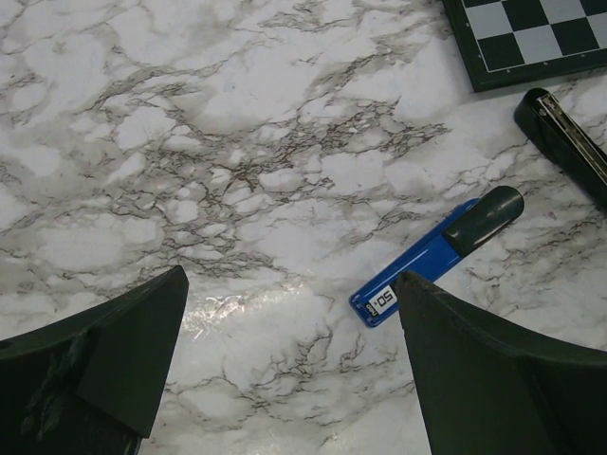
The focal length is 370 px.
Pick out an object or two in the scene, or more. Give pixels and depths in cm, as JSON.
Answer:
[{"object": "black stapler", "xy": [564, 142], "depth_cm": 31.5}, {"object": "checkerboard", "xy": [531, 43], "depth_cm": 34.1}, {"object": "blue stapler", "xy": [427, 261], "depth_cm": 27.4}, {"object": "marble table", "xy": [238, 142], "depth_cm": 35.0}]

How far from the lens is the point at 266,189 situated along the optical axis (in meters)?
0.339

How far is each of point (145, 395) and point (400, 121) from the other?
315mm

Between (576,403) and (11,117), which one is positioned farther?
(11,117)

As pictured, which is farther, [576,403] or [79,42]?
[79,42]

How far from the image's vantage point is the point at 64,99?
0.367 metres

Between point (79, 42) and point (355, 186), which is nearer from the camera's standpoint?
point (355, 186)

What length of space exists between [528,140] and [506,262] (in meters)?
0.118

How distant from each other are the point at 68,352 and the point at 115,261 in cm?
27.9

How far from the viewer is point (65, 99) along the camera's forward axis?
0.366 meters

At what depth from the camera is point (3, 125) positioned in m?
0.362

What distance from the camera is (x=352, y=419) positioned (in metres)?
0.294

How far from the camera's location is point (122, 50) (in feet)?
1.238

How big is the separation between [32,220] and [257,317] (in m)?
0.228

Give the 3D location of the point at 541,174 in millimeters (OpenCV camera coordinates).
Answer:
(214, -52, 334)

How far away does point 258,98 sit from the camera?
360 millimetres

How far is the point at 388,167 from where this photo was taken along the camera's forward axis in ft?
1.116

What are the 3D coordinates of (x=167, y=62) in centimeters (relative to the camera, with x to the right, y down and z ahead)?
(-14.0, -17.2, 37.2)
